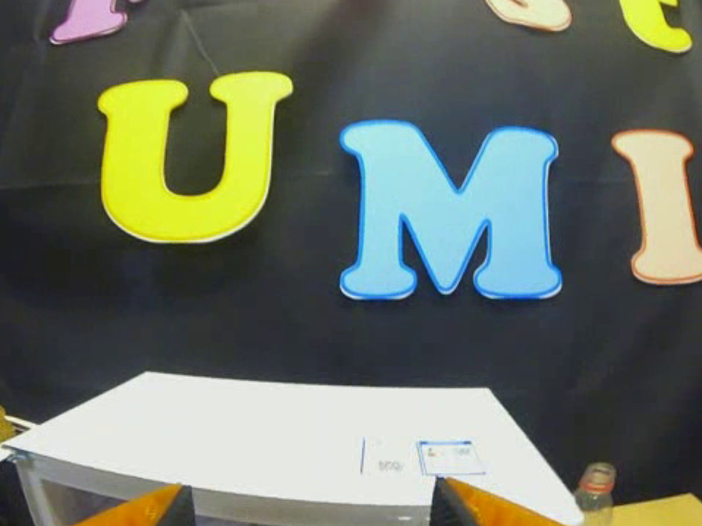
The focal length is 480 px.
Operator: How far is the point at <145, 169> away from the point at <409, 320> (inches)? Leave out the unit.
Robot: 19.2
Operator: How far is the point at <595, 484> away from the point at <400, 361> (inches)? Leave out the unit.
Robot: 14.3
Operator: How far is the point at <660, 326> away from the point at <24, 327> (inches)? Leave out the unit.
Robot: 42.0
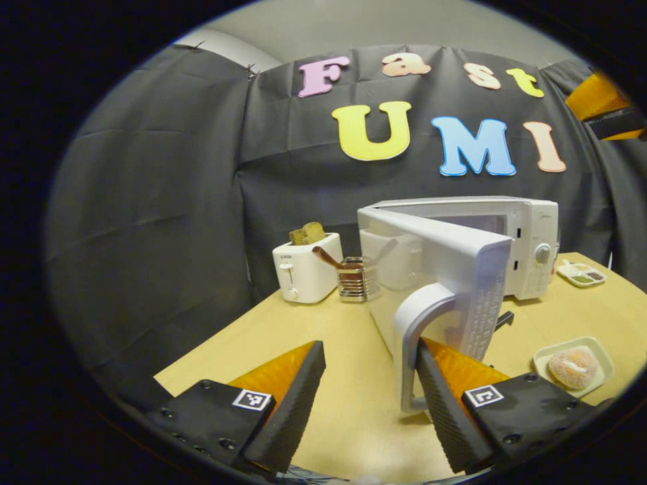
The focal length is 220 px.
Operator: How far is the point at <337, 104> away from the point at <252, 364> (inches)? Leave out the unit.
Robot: 45.6
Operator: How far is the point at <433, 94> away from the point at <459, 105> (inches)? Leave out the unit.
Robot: 5.4
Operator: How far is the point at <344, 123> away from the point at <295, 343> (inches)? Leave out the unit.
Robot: 38.1
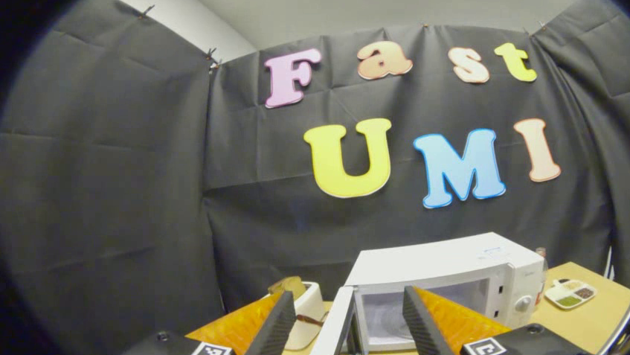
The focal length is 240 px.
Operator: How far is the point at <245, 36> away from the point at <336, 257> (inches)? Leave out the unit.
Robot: 111.2
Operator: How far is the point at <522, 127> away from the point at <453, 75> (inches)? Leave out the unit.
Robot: 17.1
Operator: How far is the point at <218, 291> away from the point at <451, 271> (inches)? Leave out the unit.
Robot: 37.0
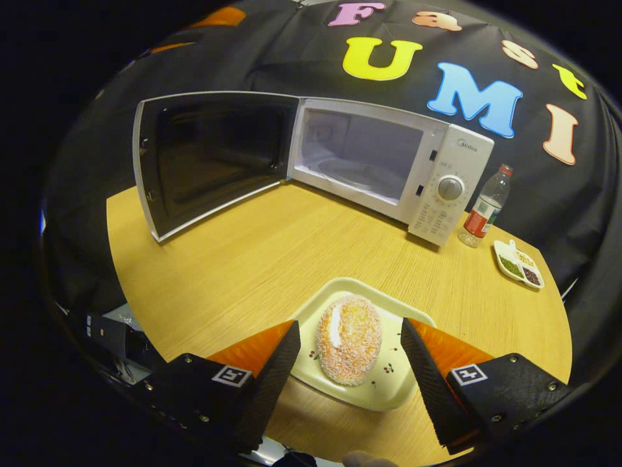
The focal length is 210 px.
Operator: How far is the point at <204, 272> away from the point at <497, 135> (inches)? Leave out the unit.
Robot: 35.3
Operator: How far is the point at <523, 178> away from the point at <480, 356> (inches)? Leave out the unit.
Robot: 30.7
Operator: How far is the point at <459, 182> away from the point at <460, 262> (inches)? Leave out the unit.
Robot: 7.0
